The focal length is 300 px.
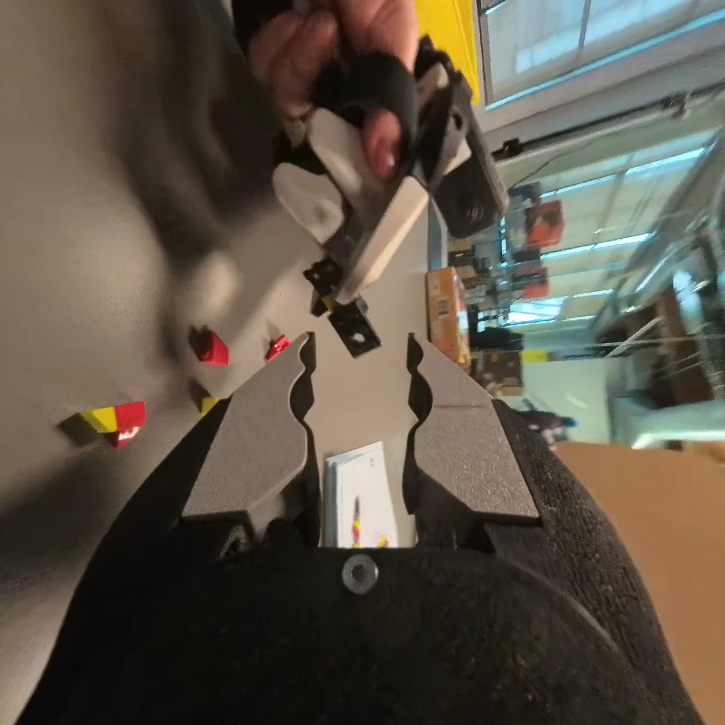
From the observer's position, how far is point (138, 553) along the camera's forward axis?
5.7 cm

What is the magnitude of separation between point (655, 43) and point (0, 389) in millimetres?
4049

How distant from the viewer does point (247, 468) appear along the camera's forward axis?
0.237 ft

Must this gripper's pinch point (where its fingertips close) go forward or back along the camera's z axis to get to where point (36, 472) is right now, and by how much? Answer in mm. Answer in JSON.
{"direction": "back", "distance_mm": 67}

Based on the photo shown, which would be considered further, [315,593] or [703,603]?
[703,603]

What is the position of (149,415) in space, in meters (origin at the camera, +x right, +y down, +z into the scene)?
(-0.080, 0.020, 0.114)

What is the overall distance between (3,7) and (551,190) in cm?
488.8

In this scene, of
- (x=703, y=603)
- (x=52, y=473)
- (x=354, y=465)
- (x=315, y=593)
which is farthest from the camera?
(x=703, y=603)

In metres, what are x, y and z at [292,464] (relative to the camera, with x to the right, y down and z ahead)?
(-0.017, 0.025, 0.073)

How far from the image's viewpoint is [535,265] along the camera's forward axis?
4368 millimetres

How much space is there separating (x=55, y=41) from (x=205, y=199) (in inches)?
2.28

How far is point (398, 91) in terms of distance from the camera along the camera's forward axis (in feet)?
0.42

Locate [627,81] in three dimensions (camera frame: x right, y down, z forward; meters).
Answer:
(2.215, -2.351, 2.543)

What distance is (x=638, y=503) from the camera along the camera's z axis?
381 millimetres

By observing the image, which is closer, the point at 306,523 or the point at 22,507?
the point at 22,507

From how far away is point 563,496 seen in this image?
2.59 inches

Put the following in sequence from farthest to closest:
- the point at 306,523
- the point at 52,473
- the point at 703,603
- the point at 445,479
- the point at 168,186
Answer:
the point at 703,603 > the point at 306,523 > the point at 168,186 > the point at 52,473 > the point at 445,479

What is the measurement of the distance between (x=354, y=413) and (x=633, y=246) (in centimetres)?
644.5

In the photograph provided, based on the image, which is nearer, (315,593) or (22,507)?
(315,593)

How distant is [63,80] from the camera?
3.84 inches

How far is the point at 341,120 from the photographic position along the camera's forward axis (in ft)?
0.42

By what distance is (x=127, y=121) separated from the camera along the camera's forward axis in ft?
0.37

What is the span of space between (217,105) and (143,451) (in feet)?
0.55

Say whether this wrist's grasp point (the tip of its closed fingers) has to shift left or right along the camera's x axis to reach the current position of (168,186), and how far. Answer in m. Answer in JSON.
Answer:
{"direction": "left", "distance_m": 0.080}

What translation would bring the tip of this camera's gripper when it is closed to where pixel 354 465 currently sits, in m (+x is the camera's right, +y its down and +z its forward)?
(-0.007, 0.097, 0.093)

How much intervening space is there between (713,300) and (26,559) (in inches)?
198.43

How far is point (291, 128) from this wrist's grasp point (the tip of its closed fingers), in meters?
0.15
